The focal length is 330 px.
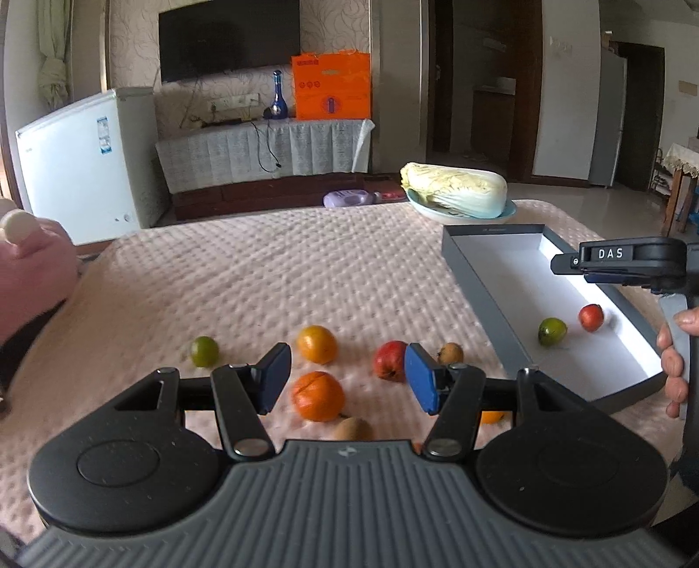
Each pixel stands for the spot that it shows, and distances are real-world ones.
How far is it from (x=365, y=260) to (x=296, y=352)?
0.611 ft

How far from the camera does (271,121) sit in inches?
68.60

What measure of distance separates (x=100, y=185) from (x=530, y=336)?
6.390 ft

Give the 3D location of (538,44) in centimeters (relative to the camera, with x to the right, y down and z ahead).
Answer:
(153.9, -186.0, 180.4)

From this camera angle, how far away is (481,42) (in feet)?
8.90

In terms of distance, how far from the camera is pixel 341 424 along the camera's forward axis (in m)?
0.21

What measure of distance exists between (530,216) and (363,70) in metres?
1.34

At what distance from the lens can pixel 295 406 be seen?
22.6 centimetres

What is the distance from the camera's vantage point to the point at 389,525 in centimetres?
3.9

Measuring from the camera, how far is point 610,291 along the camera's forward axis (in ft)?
0.97

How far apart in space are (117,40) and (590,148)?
4086 millimetres

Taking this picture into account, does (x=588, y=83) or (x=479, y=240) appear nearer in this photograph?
(x=479, y=240)

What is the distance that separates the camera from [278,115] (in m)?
1.80

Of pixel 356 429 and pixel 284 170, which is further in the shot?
pixel 284 170

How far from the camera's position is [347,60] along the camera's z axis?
4.711 feet

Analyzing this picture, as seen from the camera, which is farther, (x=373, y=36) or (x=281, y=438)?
(x=373, y=36)

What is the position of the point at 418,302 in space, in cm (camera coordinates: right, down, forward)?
(7.8, 3.1, 35.9)
